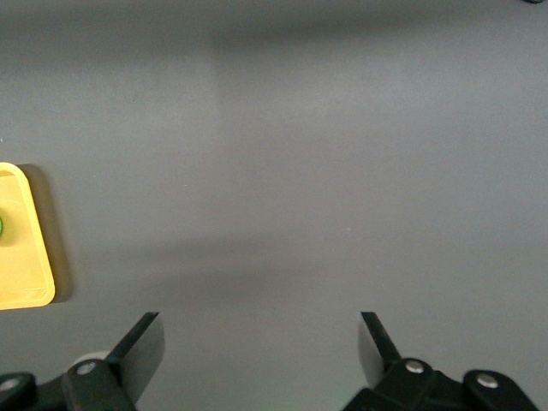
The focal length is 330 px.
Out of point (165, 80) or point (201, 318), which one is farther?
point (201, 318)

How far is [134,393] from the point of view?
0.392 feet

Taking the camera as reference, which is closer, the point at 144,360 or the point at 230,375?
the point at 144,360

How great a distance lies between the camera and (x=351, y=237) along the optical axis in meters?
0.578

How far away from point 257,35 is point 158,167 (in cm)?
27.1

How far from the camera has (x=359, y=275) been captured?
592 millimetres

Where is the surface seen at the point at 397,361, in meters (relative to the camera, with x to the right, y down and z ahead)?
(0.041, 0.052, 0.111)

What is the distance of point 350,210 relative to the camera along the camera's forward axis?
1.866 ft

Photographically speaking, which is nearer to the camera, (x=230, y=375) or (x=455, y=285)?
(x=455, y=285)

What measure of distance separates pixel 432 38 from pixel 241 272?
497 mm

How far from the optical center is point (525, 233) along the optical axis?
22.09 inches

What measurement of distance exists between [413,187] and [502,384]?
0.498 meters

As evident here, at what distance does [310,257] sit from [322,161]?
170 mm

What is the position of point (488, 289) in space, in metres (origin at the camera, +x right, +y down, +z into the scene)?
(0.378, 0.148, 0.585)

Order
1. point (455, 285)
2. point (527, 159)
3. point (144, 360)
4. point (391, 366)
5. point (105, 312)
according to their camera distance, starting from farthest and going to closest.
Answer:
1. point (105, 312)
2. point (455, 285)
3. point (527, 159)
4. point (144, 360)
5. point (391, 366)

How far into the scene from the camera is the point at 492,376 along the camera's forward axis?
97 millimetres

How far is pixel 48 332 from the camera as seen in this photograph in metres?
0.651

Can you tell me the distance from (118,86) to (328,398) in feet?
2.269

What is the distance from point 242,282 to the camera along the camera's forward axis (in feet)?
1.990

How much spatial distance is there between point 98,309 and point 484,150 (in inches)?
29.44

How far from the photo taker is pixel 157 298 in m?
0.622

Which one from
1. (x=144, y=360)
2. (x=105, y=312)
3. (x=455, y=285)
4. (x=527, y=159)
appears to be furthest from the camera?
(x=105, y=312)

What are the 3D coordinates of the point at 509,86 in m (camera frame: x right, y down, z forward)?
(0.366, -0.190, 0.515)
